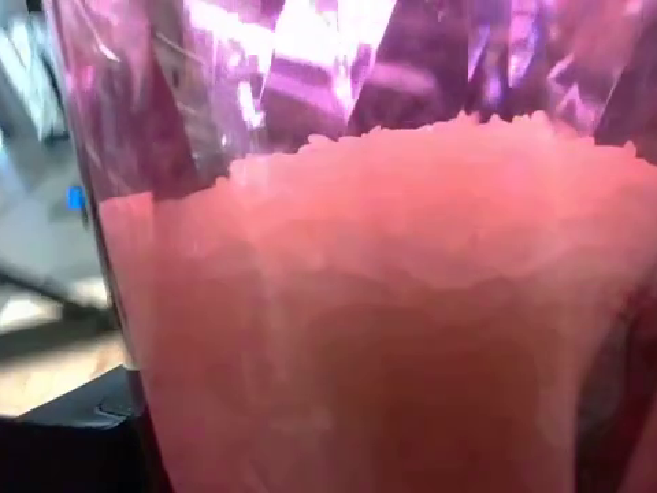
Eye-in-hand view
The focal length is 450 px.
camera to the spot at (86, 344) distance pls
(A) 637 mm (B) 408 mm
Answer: (A)
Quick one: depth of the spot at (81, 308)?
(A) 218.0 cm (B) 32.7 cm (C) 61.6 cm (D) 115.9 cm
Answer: (C)
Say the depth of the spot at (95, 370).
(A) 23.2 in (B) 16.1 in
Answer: (A)
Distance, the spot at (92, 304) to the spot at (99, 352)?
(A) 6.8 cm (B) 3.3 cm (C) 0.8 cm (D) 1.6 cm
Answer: (A)
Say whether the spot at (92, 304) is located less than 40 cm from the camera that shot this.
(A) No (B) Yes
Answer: (A)
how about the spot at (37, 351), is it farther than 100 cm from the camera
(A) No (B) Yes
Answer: (A)
